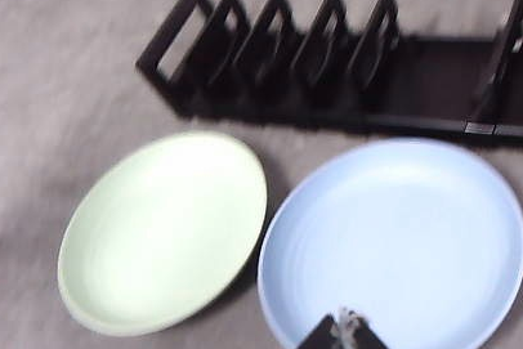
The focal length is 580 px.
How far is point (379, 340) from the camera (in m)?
0.11
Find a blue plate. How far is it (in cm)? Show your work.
Position in the image: (402, 233)
Edge pixels: (270, 226), (521, 277)
Span in the image = sqrt((521 - 270)^2 + (277 - 226)^2) = 256 px
True span: about 19.8 cm
Depth = focal length * true span / span in the image = 580 * 19.8 / 256 = 44.9 cm
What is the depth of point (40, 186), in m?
0.62
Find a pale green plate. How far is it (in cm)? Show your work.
Position in the image: (164, 231)
Edge pixels: (77, 318), (248, 147)
Span in the image = sqrt((248 - 77)^2 + (318 - 147)^2) = 242 px
True span: about 20.0 cm
Depth = focal length * true span / span in the image = 580 * 20.0 / 242 = 47.9 cm
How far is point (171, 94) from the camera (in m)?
0.58
